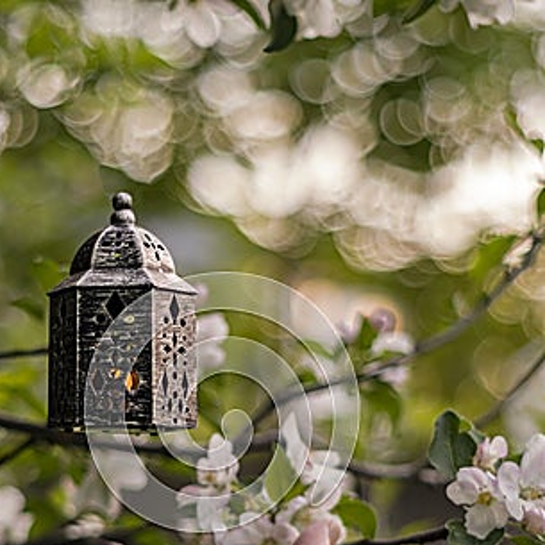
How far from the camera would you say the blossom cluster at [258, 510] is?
Depth: 107.2 cm.
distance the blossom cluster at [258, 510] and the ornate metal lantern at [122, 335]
I'd say 19.8 cm.
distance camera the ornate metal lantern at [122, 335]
Estimated at 91.1 cm.
